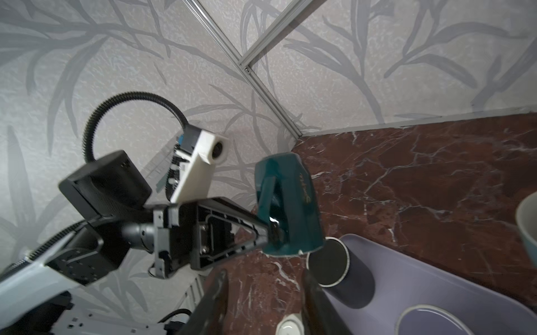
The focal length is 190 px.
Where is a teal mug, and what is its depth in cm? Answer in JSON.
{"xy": [286, 202], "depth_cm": 18.6}
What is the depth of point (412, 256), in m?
0.33
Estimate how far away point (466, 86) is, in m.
0.40
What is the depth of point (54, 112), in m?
0.54
